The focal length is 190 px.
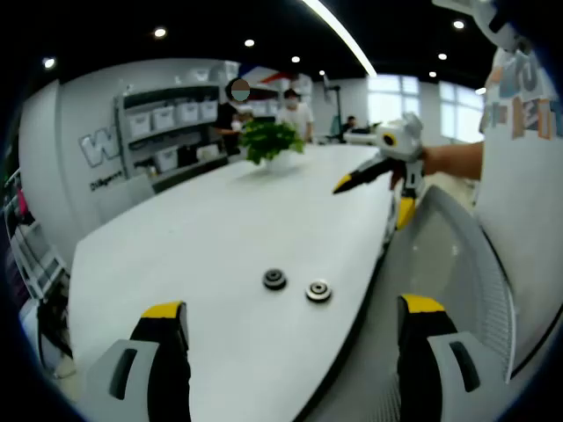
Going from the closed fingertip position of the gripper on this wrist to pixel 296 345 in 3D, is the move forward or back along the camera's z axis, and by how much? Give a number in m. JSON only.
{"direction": "forward", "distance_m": 0.107}

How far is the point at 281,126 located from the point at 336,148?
0.941 metres

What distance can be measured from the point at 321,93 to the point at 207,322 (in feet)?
18.241

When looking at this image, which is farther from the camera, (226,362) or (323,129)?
(323,129)

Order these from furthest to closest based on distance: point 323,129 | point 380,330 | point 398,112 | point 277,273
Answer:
point 323,129
point 398,112
point 277,273
point 380,330

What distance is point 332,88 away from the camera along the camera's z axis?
1767 millimetres

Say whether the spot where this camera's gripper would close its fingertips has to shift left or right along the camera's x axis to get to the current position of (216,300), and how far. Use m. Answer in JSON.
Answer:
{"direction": "left", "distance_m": 0.136}

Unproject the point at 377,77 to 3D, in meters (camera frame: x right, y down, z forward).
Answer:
(2.296, -3.574, 3.451)

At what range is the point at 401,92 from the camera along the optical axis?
329.7 centimetres

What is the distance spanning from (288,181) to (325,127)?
15.095 feet

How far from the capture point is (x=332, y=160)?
46.75 inches

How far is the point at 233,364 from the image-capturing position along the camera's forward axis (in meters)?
0.195

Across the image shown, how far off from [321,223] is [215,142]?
2.789m

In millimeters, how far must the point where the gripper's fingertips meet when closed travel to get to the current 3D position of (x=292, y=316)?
183

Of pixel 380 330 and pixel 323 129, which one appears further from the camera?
pixel 323 129

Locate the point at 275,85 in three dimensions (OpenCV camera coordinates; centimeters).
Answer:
(-24.9, -247.6, 292.9)

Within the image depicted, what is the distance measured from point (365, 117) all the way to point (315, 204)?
4.698 m

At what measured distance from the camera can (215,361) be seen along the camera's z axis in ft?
0.641

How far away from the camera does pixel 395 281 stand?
0.914ft

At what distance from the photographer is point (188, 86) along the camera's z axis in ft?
5.254

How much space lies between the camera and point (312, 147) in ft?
5.867

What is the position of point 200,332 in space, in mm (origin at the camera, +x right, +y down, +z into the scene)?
(-146, 192, 239)

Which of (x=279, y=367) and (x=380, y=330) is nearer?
(x=279, y=367)

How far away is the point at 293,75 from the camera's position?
3.424 metres

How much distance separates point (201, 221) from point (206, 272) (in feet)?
0.863

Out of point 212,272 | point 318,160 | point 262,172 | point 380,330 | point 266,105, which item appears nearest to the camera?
point 380,330

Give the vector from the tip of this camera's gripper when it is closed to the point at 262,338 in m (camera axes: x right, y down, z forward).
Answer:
(-0.043, 0.125, 0.119)
